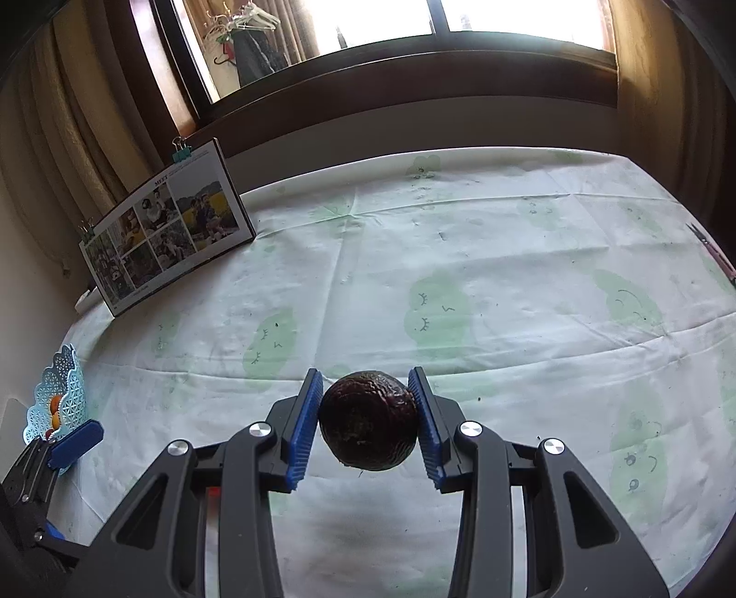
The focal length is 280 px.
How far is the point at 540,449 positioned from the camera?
0.062m

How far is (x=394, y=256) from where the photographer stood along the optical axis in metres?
0.233

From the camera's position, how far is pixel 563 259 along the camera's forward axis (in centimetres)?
18.2

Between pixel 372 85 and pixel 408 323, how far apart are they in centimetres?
56.7

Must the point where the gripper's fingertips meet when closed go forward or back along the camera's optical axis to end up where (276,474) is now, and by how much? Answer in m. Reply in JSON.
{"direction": "back", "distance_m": 0.068}

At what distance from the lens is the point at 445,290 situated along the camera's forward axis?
19.5cm

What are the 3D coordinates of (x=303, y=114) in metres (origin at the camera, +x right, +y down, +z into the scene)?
(-0.145, -0.439, 0.541)

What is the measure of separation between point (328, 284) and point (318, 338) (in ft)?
0.175

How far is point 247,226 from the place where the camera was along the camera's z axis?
321 millimetres

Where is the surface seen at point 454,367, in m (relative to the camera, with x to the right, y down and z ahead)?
(0.051, 0.037, 0.155)

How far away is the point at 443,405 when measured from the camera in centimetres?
8.9

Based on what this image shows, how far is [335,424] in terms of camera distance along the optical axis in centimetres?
9.9

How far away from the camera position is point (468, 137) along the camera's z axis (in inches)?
20.33

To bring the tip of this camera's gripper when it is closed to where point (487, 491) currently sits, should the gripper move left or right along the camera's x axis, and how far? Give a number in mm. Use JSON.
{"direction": "right", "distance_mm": 27}

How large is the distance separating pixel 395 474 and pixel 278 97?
71.7 cm

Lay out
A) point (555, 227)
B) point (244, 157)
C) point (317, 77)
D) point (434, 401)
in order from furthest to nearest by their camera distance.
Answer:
1. point (244, 157)
2. point (317, 77)
3. point (555, 227)
4. point (434, 401)

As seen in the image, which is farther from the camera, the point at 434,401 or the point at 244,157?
the point at 244,157

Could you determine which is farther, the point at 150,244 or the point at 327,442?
the point at 150,244

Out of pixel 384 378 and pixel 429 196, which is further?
pixel 429 196

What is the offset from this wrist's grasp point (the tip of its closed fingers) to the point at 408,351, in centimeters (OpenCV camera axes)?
(2.5, -0.7, 4.1)

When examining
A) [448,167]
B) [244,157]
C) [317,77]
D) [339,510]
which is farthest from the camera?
[244,157]

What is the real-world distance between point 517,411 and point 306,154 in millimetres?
656

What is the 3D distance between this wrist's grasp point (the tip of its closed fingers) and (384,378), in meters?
0.027

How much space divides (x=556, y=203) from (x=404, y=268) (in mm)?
183

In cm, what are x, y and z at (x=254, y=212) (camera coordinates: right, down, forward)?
(-16.4, -13.4, 37.7)

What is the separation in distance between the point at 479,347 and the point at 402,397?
0.268 feet

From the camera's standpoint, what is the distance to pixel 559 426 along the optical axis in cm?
11.1
